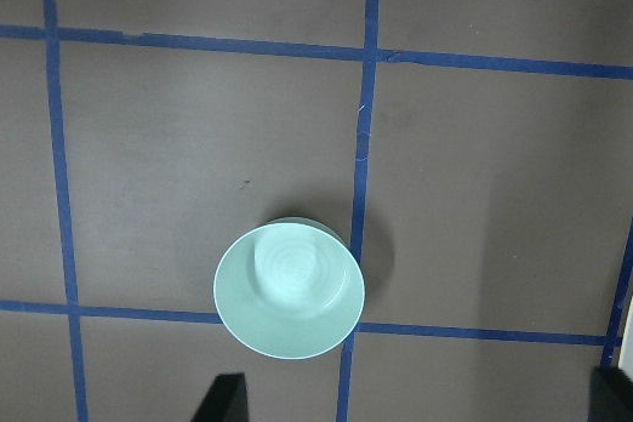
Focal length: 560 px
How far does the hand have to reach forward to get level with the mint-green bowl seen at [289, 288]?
31.9 centimetres.
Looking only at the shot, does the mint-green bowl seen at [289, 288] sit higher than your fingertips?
Yes.
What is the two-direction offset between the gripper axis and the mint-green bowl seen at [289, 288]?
Left by 8.8 centimetres, then down by 6.8 centimetres.
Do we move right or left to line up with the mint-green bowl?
Left.
